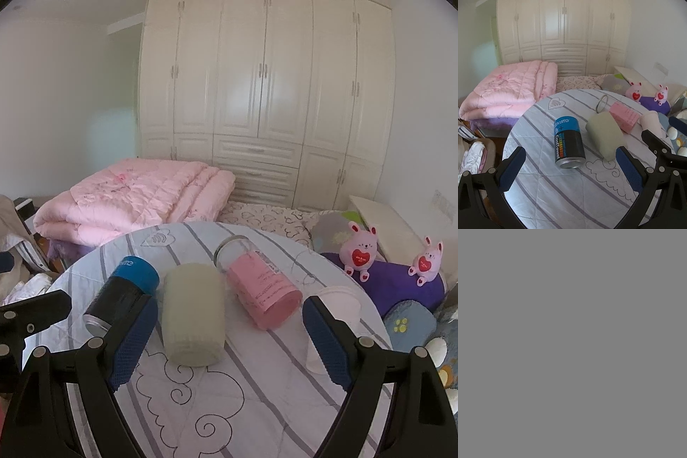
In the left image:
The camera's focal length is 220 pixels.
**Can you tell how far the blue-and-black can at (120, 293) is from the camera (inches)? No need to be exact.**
It's 9 inches away.

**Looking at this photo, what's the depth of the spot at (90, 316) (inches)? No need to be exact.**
It's about 7 inches away.

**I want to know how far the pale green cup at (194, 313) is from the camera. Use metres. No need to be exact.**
The pale green cup at (194, 313) sits about 0.20 metres away.

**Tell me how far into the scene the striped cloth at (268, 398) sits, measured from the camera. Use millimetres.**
About 172 millimetres.

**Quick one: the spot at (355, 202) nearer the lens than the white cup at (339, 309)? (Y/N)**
N.

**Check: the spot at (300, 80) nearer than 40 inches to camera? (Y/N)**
N.

